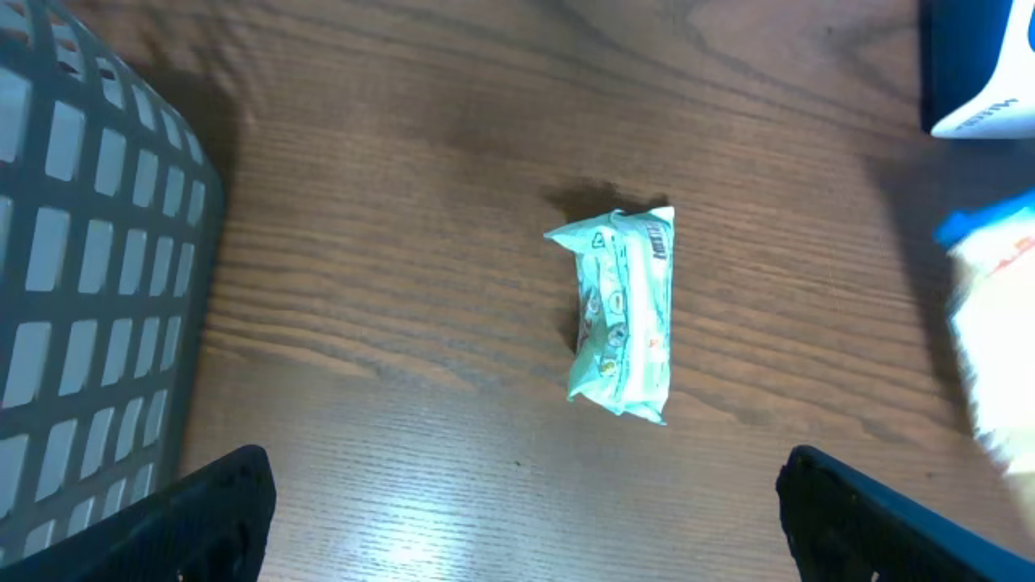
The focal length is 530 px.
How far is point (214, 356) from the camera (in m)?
0.306
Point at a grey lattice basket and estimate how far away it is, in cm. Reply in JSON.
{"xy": [109, 183], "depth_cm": 19.4}
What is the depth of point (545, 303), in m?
0.319
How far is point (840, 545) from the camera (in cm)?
7.4
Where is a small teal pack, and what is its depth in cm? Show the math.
Pixel: (620, 243)
Edges: (609, 214), (609, 409)
Span in the image = 409 - 214 = 195 px
Actual span ≈ 10.7 cm
Depth = focal length × actual span / span in the image = 530 × 10.7 / 195 = 29.1 cm
